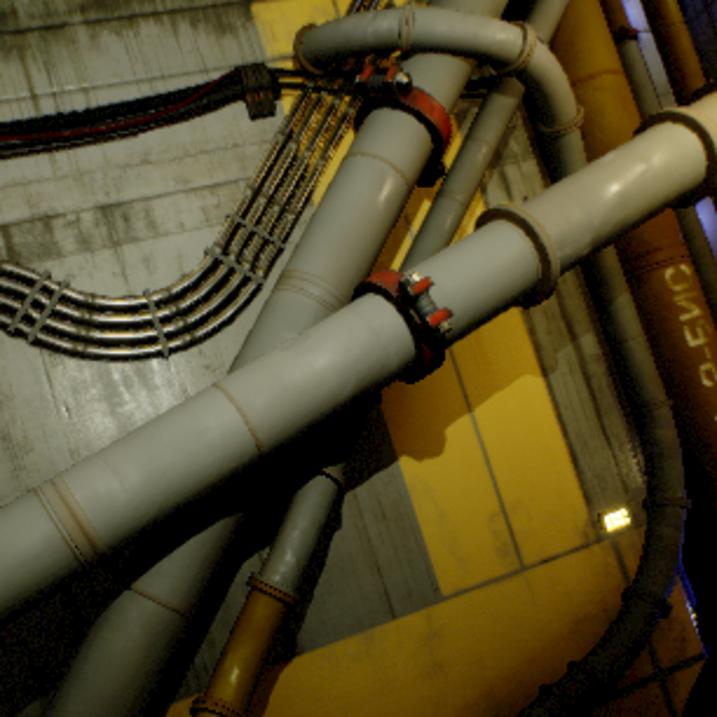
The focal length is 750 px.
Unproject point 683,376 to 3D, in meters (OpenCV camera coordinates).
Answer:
(2.40, 0.19, 5.96)

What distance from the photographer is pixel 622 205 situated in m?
4.84

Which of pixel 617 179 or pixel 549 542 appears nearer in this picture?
pixel 617 179

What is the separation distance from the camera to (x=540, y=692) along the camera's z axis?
508cm

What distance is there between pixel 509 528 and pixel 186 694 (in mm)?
2524

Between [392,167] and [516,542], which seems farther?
[516,542]

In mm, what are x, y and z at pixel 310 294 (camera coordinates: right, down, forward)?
(-304, -350, 4542)

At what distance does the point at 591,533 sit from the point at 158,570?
3.29 meters

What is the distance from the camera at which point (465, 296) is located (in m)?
4.32

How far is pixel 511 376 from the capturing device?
18.7 ft

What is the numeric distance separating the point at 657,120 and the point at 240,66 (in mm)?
2807

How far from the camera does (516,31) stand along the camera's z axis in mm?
5303

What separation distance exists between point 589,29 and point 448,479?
369 centimetres

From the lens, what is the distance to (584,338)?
19.7ft

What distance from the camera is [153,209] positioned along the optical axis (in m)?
5.12

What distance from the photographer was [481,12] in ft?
18.0

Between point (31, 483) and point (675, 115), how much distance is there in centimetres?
464

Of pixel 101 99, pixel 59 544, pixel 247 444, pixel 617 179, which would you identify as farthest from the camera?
pixel 101 99

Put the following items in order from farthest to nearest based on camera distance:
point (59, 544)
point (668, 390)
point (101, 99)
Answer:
point (668, 390)
point (101, 99)
point (59, 544)

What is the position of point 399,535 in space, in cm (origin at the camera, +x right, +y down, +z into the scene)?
(27, 125, 511)

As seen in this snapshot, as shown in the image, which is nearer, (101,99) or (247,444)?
(247,444)

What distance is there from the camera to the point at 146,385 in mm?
4796

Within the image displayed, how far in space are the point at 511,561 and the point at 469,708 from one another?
3.48 ft
